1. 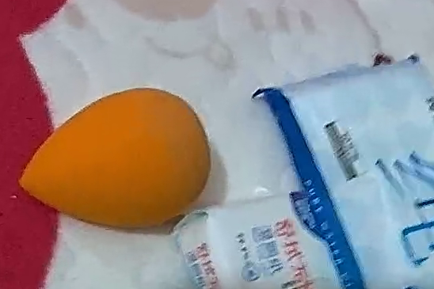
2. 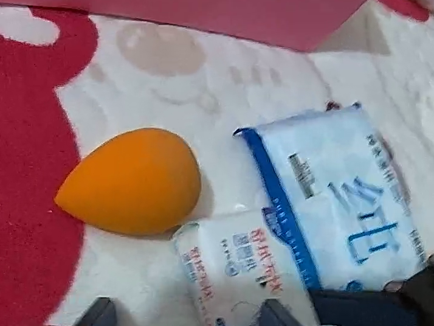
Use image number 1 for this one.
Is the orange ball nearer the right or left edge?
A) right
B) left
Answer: B)
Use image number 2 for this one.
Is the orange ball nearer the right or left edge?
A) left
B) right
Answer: A)
